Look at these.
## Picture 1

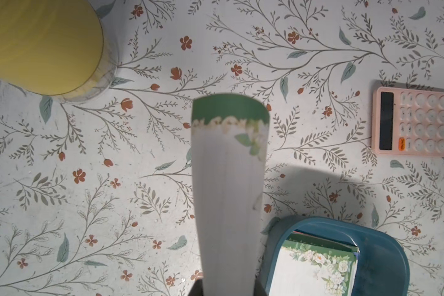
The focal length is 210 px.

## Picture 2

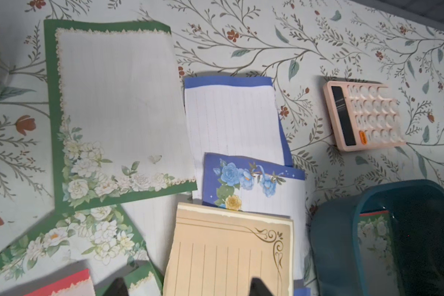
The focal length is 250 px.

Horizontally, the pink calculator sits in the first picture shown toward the right.
